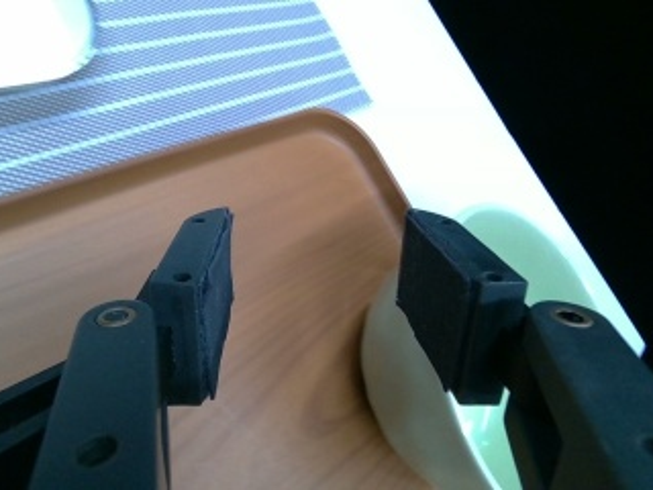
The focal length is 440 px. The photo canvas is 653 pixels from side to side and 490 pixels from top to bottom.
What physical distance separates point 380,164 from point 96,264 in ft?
0.504

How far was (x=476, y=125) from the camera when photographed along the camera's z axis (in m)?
0.343

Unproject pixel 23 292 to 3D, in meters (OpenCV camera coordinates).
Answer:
(-0.096, 0.015, 0.132)

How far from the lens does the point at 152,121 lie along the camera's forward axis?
0.182 meters

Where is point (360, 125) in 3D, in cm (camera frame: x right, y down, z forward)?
(1.9, -7.0, 26.2)

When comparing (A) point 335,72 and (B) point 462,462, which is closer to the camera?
(B) point 462,462

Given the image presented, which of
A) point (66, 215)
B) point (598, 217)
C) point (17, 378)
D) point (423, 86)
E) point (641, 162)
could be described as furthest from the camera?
point (598, 217)

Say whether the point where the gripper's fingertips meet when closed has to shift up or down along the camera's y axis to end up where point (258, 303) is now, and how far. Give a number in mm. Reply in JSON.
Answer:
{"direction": "down", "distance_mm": 22}

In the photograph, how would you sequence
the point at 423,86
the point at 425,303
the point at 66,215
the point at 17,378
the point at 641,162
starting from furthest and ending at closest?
the point at 641,162
the point at 423,86
the point at 66,215
the point at 17,378
the point at 425,303

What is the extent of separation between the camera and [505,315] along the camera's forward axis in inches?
3.24

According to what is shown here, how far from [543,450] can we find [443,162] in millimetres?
250

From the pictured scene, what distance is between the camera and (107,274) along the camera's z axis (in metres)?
0.150

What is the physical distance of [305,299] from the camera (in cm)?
19.6

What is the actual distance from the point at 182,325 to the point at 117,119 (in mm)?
129

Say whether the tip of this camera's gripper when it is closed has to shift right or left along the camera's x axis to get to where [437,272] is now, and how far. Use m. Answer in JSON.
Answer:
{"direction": "right", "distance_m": 0.023}

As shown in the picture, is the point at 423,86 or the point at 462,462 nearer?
the point at 462,462

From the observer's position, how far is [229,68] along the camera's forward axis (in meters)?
0.216

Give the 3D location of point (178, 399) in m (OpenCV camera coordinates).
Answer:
(-0.028, 0.030, 0.083)

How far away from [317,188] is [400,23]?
0.595 feet

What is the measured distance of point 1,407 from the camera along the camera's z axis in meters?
0.062

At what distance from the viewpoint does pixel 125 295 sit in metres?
0.151

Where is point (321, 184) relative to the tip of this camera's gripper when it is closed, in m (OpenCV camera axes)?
(-0.003, -0.032, 0.113)

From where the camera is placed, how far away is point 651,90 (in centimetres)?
42.0

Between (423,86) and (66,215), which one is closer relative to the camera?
(66,215)

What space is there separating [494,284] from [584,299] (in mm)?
163

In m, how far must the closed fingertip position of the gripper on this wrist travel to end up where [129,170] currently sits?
0.092
